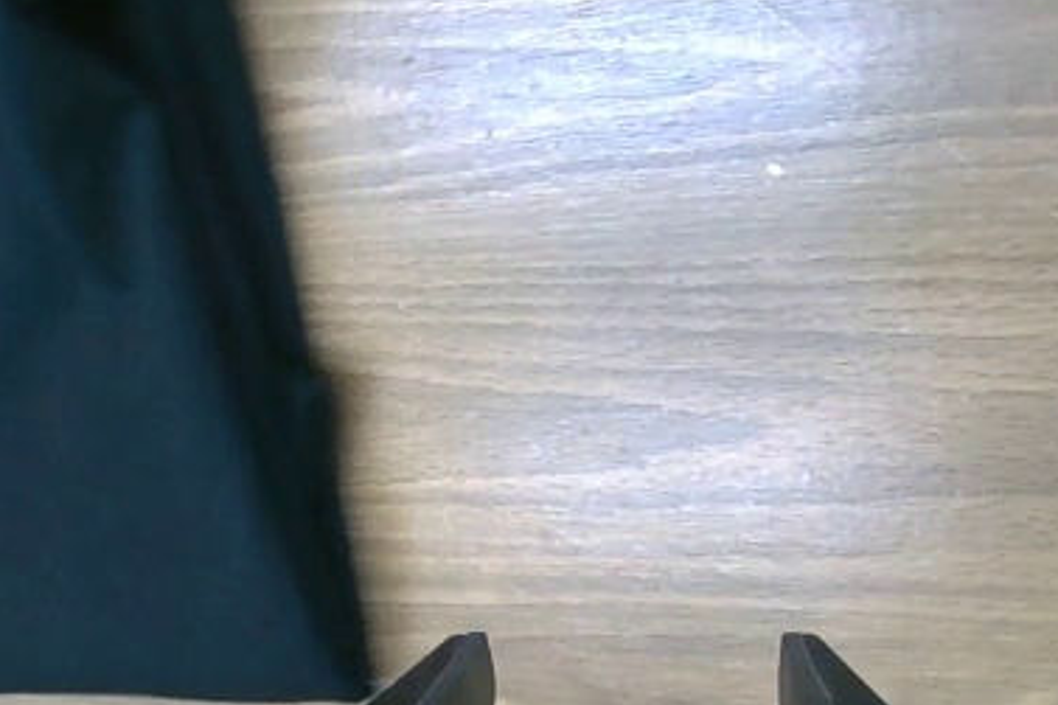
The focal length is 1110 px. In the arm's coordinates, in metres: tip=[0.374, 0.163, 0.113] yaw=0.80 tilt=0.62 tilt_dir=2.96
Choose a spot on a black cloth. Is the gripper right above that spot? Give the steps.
Black cloth: pixel (54, 453)
Going straight down, the gripper lands at: (817, 451)
Offset right in the image ≈ -0.217 m
Offset up in the image ≈ -0.021 m
Image right, in the arm's axes = (cos(yaw), sin(yaw)) = (cos(0.80), sin(0.80)) = (0.697, 0.717)
Image up, in the arm's axes = (-sin(yaw), cos(yaw)) = (-0.717, 0.697)
Move = offset right · image right + offset up · image up = -0.217 · (0.697, 0.717) + (-0.021) · (-0.717, 0.697) = (-0.136, -0.170) m
Goal = tip + move = (0.374, 0.163) + (-0.136, -0.170) = (0.238, -0.007) m
Length of the move = √((-0.136)² + (-0.170)²) = 0.218 m
Lined up (within 0.02 m)? 0.218 ≥ 0.02, so no
